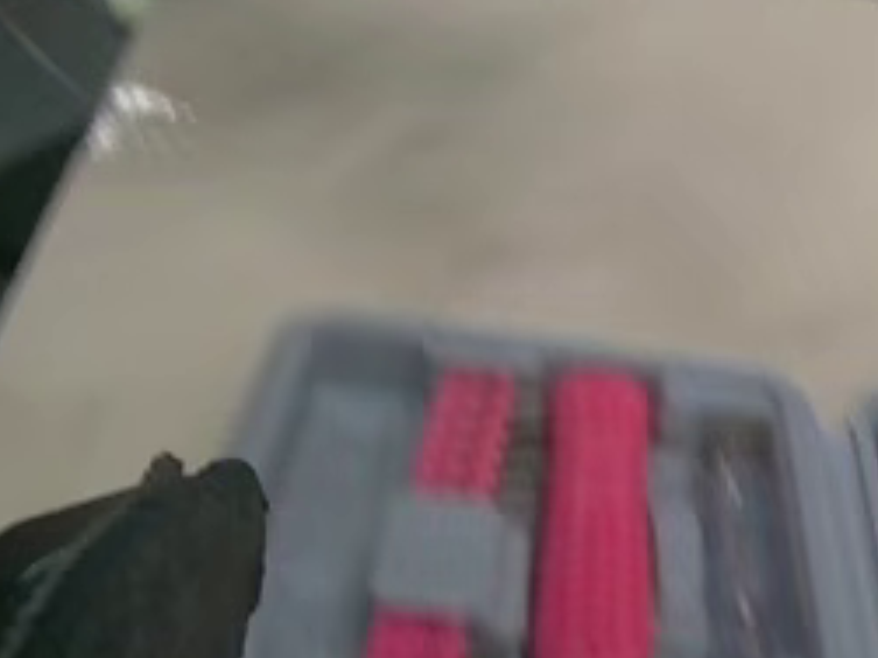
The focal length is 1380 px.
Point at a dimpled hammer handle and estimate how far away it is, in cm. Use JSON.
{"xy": [596, 523], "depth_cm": 26.0}
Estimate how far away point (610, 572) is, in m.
0.250
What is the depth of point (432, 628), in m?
0.238
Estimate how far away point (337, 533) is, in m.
0.265
